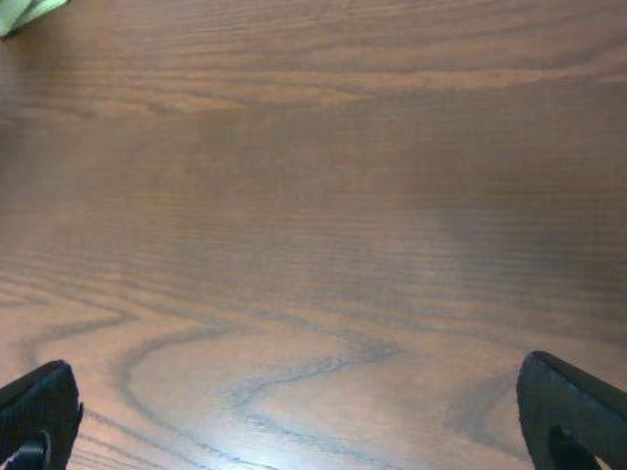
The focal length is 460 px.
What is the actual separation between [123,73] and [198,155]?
0.467 feet

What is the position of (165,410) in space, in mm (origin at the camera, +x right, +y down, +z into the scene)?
(-101, 119, 304)

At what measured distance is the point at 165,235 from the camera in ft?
1.15

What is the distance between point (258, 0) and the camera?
40.6cm

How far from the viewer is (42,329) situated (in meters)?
0.36

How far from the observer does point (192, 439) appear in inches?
11.53

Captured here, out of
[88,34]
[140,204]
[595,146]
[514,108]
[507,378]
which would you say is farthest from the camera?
[88,34]

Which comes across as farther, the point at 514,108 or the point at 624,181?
the point at 514,108

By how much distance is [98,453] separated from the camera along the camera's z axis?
308 mm

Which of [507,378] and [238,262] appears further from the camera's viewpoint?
[238,262]

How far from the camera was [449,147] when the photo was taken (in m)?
0.31

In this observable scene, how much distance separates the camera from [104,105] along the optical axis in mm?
422

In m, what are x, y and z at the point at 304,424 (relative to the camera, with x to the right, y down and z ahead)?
(-0.006, 0.115, 0.277)

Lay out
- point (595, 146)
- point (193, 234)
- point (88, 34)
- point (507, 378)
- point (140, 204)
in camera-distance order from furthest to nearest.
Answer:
point (88, 34), point (140, 204), point (193, 234), point (595, 146), point (507, 378)

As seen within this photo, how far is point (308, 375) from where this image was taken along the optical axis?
11.23 inches

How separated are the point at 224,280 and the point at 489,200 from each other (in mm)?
185

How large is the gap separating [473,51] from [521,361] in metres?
0.21

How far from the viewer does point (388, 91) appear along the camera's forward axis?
33.5cm

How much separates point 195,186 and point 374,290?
167mm

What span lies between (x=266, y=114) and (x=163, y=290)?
6.30 inches

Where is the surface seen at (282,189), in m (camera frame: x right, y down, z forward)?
(-0.024, -0.034, 0.335)

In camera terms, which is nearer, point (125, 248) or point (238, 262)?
point (238, 262)

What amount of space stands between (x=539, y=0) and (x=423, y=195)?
16.6 cm
